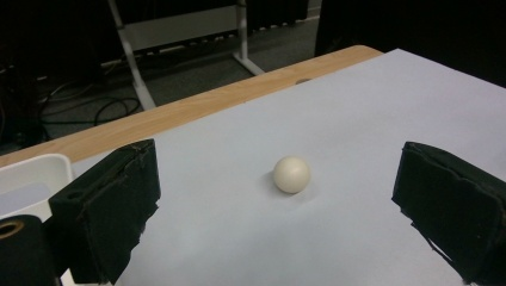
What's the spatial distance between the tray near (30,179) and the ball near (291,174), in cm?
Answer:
22.5
